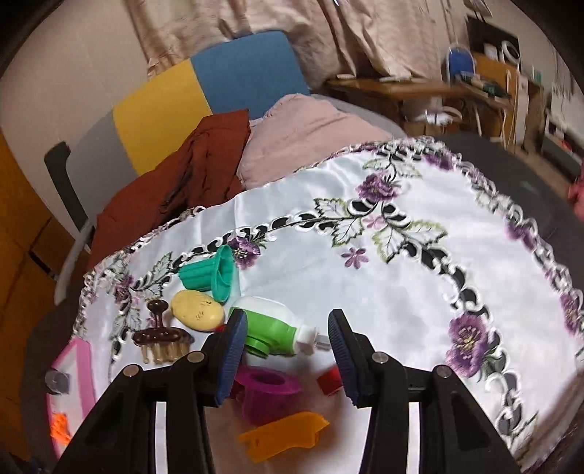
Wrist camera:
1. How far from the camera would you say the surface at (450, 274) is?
0.188 meters.
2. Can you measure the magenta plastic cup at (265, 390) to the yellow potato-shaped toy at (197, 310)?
0.118 meters.
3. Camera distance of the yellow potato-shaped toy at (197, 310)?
0.217 meters.
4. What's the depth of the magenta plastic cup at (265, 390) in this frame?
0.136 meters.
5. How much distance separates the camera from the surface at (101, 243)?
0.622 meters.
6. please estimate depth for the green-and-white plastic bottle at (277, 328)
0.164 meters.
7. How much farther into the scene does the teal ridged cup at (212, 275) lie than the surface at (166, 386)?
0.167 meters.
